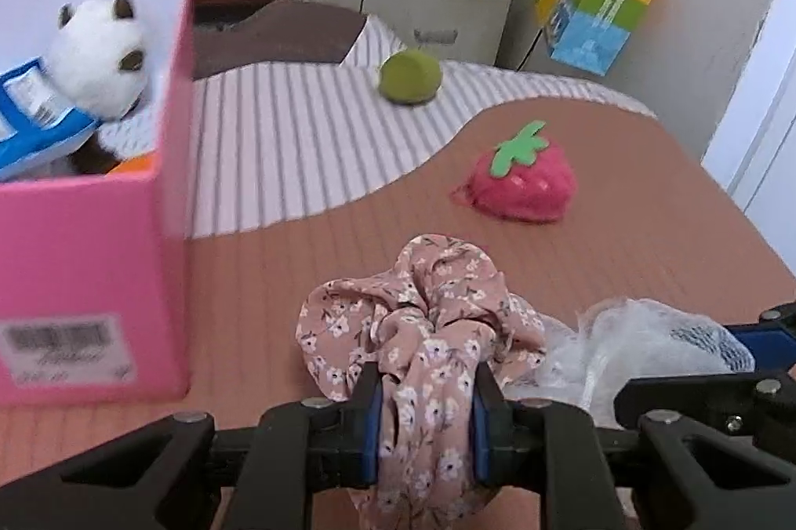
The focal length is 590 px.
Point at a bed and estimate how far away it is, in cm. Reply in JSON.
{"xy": [611, 243], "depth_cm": 34.3}
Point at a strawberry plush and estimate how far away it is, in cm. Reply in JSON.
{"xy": [521, 184], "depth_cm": 32.8}
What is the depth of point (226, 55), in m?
0.493
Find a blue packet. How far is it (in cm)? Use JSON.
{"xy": [7, 121], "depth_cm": 24.6}
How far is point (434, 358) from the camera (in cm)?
13.5
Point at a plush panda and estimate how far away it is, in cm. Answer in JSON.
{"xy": [101, 55], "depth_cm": 29.8}
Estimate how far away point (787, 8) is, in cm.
59.7
